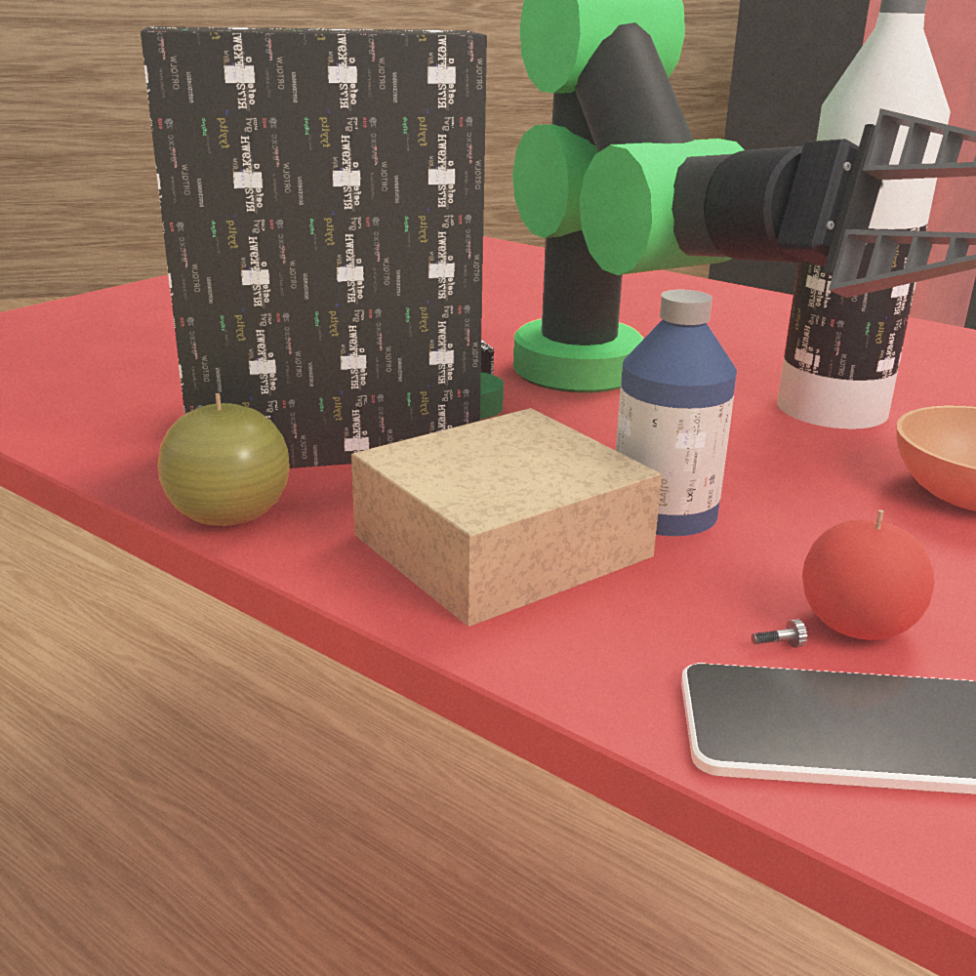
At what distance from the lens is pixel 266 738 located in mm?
1451

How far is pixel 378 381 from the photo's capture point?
0.714m

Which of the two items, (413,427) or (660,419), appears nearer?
(660,419)

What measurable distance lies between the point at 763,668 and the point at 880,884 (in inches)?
5.09

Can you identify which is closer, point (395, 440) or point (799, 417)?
point (395, 440)

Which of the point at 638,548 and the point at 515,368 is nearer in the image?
the point at 638,548

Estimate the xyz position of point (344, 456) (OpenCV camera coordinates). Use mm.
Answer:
(-101, -22, 732)

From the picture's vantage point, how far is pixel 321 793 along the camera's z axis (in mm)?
1356

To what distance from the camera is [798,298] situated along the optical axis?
2.646 feet

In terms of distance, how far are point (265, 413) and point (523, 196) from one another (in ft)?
0.984

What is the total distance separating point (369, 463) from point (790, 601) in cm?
25.1

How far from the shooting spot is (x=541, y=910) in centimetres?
119.2

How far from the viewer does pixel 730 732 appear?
46.7 cm

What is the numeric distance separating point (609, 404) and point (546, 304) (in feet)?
0.348

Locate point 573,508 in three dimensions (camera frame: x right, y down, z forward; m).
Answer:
(0.046, 0.011, 0.567)

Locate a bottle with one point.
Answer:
(679, 411)

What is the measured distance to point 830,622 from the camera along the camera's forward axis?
53.9 cm

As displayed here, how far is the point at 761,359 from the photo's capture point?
0.962m
